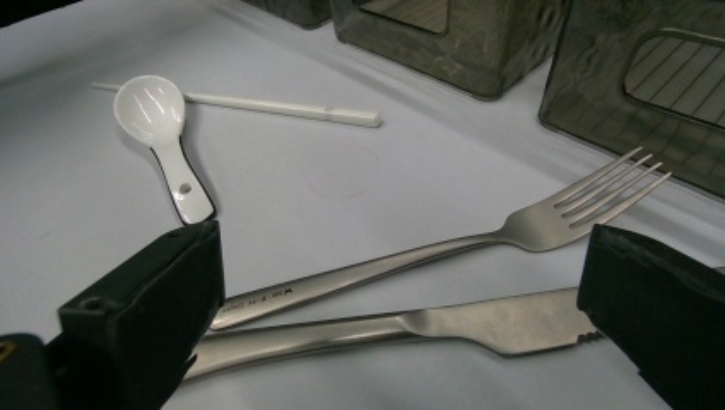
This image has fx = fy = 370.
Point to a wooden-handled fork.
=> No wooden-handled fork in view, so I can't say.
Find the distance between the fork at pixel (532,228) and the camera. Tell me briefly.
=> Somewhere near 161 millimeters.
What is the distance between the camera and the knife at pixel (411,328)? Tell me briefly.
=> 137 millimeters from the camera.
